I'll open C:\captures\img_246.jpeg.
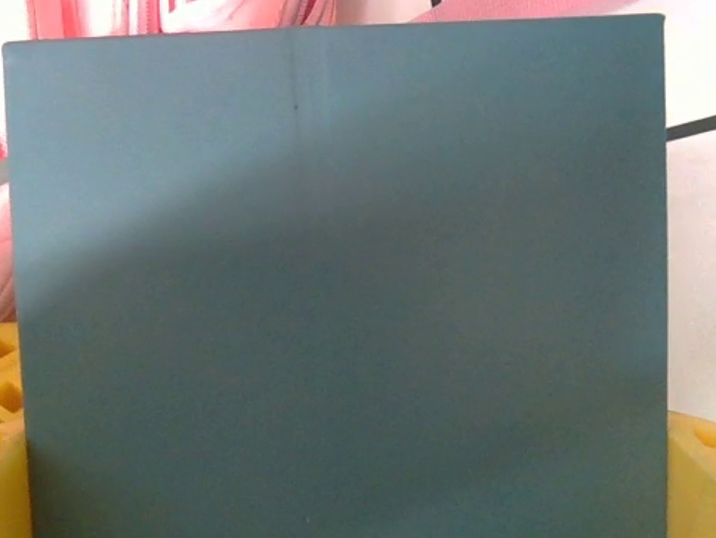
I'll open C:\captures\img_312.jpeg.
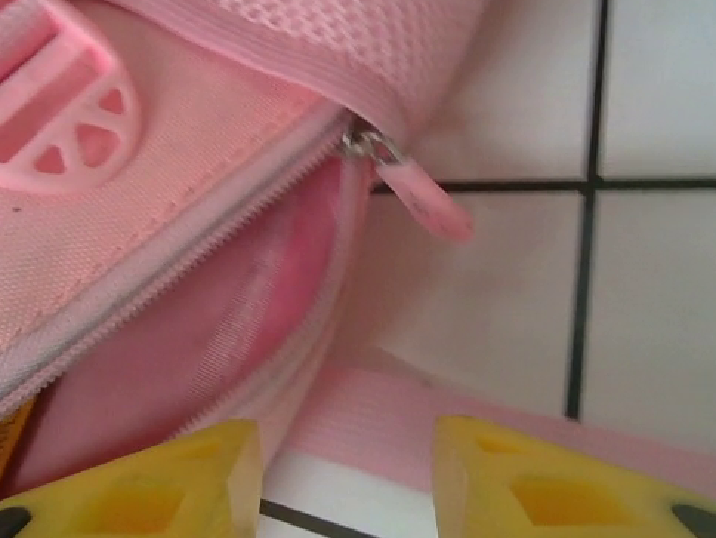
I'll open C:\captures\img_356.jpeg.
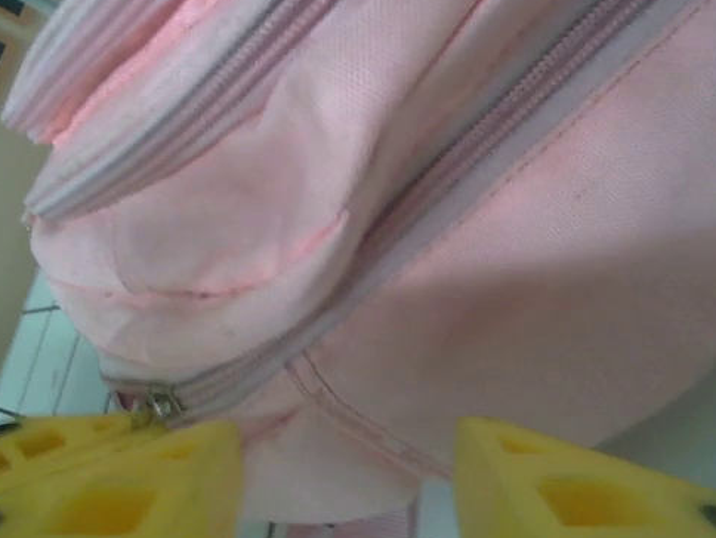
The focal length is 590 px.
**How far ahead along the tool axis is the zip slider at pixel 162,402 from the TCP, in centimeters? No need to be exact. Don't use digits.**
five centimetres

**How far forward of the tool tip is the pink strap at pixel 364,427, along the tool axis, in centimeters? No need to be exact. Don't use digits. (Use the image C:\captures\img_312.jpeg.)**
five centimetres

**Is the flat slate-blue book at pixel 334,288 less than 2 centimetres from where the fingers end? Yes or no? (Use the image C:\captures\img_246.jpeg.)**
no

